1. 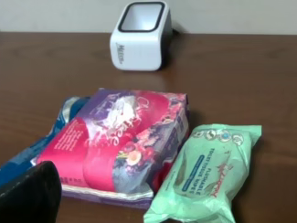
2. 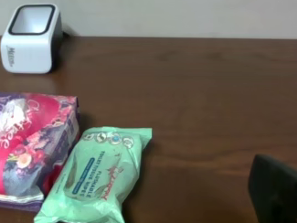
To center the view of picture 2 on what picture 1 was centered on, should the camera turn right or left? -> Left.
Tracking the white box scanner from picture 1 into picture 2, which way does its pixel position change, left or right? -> Left.
